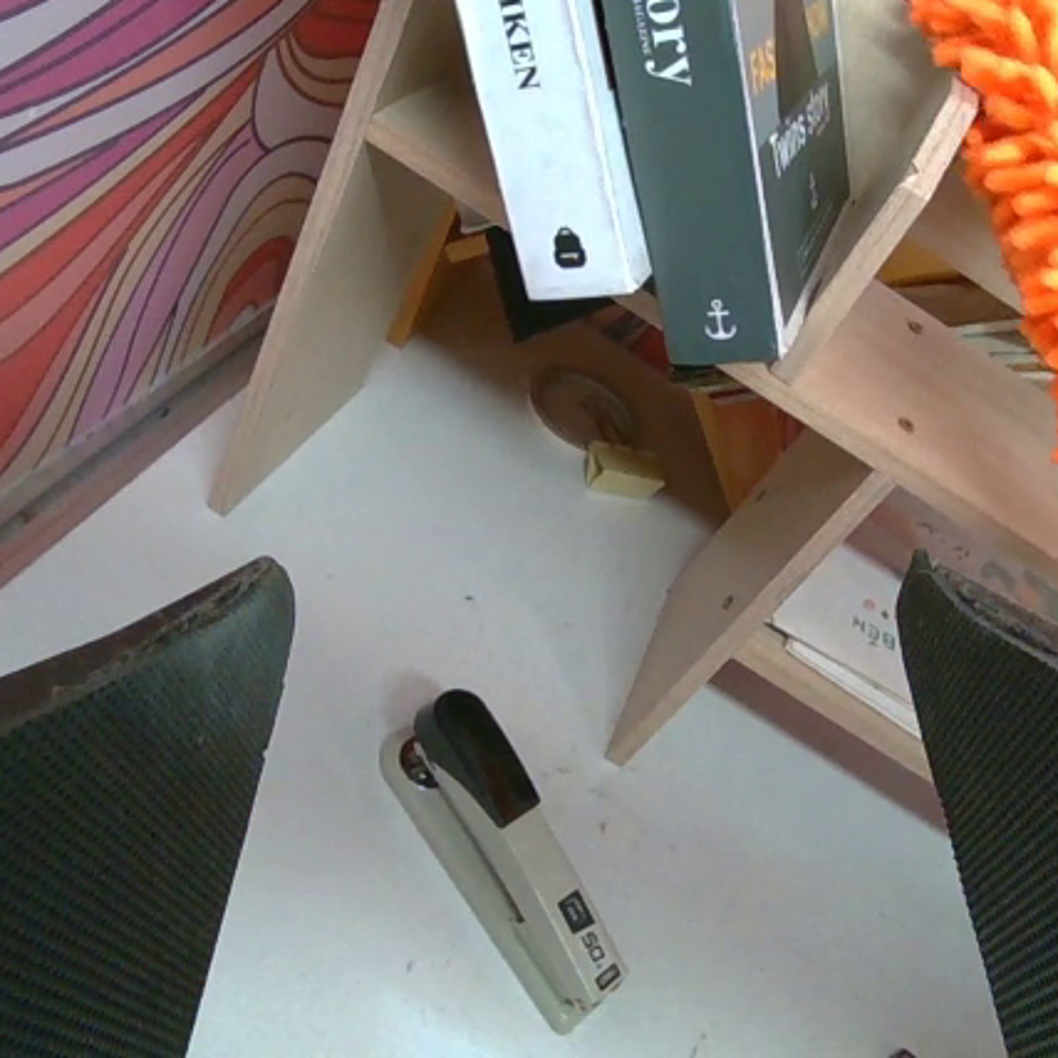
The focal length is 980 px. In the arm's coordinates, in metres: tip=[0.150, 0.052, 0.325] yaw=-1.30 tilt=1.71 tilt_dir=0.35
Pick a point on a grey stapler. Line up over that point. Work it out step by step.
Grey stapler: pixel (452, 771)
Spot straight below the gripper: below the picture
Offset right in the picture ≈ 0.065 m
Offset up in the picture ≈ 0.134 m
Picture right, in the arm's axes = (cos(yaw), sin(yaw)) = (cos(-1.30), sin(-1.30)) = (0.267, -0.964)
Picture up, in the arm's axes = (-sin(yaw), cos(yaw)) = (0.964, 0.267)
Move = offset right * picture right + offset up * picture up = 0.065 * (0.267, -0.964) + 0.134 * (0.964, 0.267) = (0.147, -0.027) m
Goal = tip + move = (0.150, 0.052) + (0.147, -0.027) = (0.297, 0.025) m
Length of the move = sqrt(0.147^2 + (-0.027)^2) = 0.149 m
Lined up to begin with (within 0.02 m)? 0.149 >= 0.02, so no
